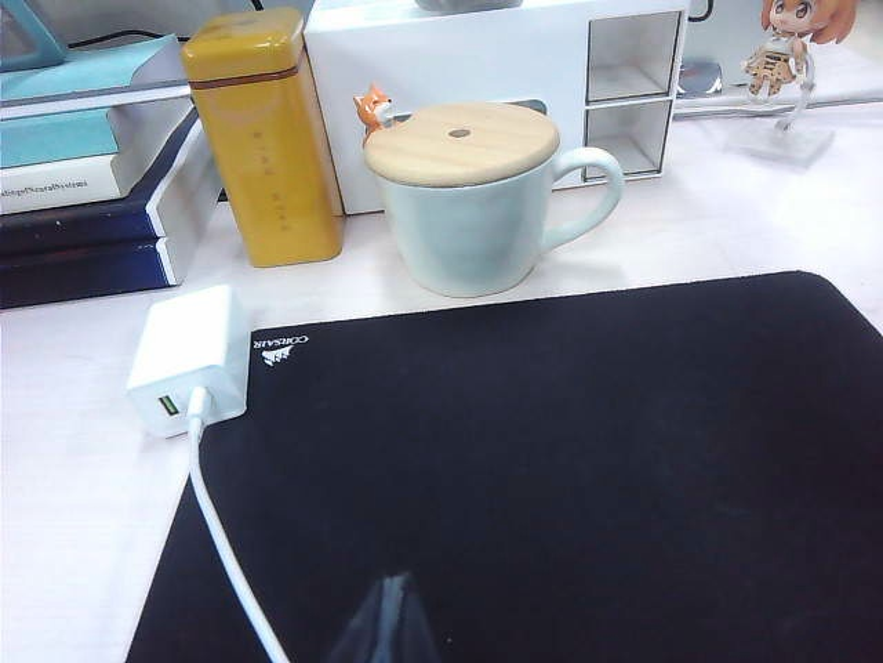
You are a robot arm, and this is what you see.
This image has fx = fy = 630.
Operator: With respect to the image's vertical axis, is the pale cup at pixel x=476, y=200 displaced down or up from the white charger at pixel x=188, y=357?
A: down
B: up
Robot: B: up
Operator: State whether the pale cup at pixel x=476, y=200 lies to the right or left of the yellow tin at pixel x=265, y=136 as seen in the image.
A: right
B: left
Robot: A: right
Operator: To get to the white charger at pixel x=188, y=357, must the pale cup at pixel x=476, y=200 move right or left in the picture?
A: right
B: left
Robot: B: left
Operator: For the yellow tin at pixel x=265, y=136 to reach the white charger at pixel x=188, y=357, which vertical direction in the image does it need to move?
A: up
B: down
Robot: B: down
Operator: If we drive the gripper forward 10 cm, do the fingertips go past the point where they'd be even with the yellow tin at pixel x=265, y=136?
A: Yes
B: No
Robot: B: No
